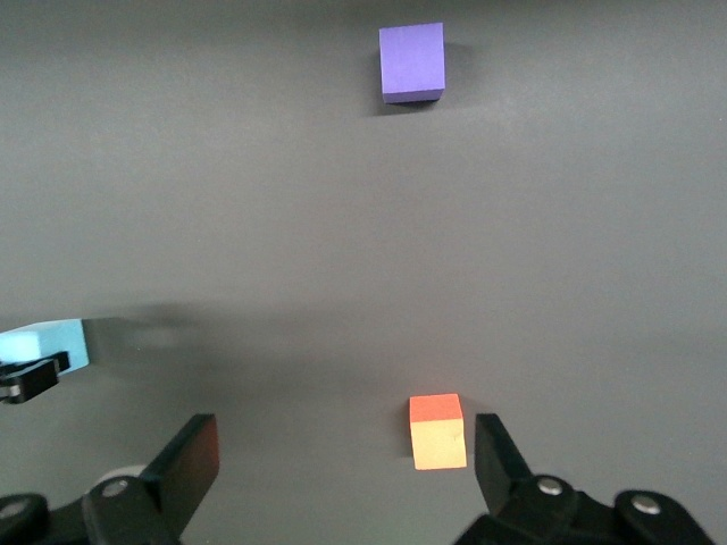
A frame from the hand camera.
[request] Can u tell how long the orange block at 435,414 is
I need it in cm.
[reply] 8.3
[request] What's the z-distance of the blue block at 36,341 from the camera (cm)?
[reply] 48.6
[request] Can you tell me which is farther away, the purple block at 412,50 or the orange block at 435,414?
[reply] orange block
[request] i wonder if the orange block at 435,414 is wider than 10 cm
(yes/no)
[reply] No
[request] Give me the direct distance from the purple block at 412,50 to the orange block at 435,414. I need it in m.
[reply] 0.395
